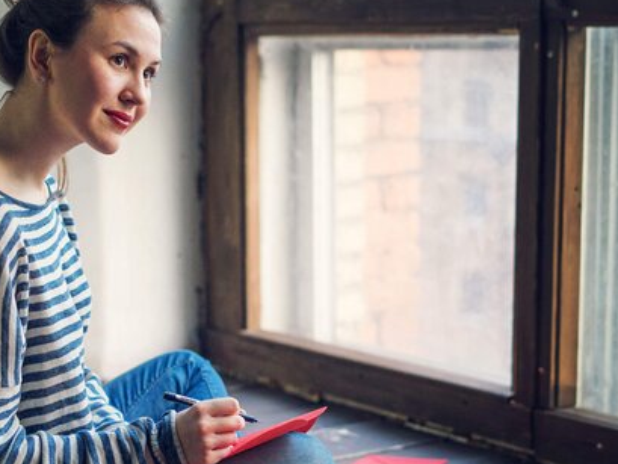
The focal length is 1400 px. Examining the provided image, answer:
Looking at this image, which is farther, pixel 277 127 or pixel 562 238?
pixel 277 127

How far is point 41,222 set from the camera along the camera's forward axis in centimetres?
203

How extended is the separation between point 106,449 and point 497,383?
1.31m

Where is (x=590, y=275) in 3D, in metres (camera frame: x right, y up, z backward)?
(0.57, -0.09, -2.83)

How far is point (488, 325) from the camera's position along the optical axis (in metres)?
3.10

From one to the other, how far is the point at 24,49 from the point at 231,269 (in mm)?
1710

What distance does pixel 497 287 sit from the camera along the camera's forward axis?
10.0 feet

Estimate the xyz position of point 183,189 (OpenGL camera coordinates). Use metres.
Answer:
(-0.34, 0.11, -3.76)

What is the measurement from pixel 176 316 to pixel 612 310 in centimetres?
139

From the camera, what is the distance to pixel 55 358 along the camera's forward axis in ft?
6.59

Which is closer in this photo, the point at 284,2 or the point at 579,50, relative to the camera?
the point at 579,50

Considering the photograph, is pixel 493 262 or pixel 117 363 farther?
pixel 117 363

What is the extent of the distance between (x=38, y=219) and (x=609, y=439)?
4.23 ft

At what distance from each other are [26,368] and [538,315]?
4.02 feet

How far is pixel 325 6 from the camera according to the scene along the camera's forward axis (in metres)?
3.36

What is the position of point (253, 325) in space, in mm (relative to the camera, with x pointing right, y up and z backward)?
(-148, -248, -3705)

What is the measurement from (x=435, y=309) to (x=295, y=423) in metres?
1.21

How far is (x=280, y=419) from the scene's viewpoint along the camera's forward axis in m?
3.24

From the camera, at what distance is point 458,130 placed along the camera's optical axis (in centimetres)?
313

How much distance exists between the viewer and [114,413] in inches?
87.2

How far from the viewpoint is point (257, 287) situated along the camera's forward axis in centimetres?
370

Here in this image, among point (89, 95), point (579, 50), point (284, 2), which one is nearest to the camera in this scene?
point (89, 95)

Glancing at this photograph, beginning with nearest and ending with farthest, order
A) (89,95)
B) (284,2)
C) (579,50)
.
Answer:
(89,95)
(579,50)
(284,2)
